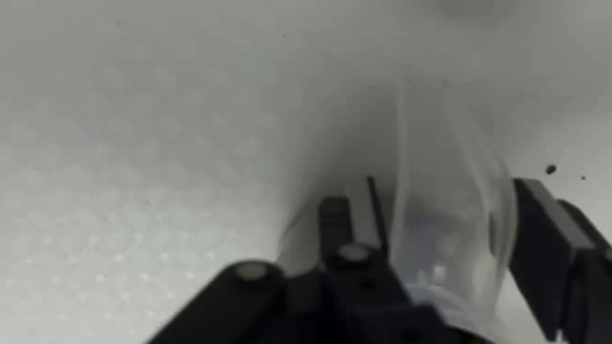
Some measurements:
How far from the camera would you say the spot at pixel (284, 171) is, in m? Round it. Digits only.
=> 0.24
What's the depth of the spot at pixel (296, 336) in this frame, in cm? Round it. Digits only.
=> 12
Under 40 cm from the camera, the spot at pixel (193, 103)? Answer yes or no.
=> Yes
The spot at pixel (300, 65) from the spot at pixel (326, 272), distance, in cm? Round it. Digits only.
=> 11
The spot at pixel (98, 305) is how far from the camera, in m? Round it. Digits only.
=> 0.26
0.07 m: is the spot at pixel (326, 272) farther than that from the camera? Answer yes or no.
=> Yes
